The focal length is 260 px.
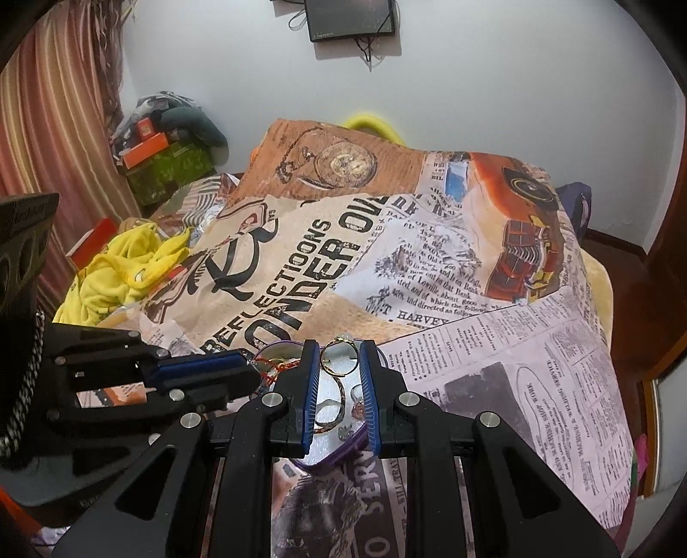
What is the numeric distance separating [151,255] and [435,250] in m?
0.610

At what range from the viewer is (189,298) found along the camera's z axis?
0.254 metres

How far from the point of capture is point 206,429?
6.5 cm

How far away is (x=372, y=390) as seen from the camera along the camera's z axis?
8.5 centimetres

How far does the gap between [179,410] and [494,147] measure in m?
1.435

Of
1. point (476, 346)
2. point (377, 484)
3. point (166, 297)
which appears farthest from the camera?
point (166, 297)

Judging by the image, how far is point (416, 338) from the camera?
217 millimetres

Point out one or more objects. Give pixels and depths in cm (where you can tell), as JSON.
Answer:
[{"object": "tin", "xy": [330, 462], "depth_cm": 13.0}, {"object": "dark screen", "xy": [350, 16]}, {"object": "gold ring", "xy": [338, 358]}]

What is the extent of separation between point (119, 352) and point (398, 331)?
20.9cm

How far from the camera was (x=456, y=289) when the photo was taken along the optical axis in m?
0.254

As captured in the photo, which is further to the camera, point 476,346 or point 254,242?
point 254,242

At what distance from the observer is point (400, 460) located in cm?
14.3

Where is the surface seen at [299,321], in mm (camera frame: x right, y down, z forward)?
(-30, 33, 227)

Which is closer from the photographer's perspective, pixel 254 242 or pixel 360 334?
pixel 360 334

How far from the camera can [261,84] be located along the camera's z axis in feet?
3.587

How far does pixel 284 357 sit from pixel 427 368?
113 millimetres

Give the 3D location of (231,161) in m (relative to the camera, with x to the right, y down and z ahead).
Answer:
(-0.675, -0.798, 1.509)

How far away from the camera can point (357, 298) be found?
23.8 cm
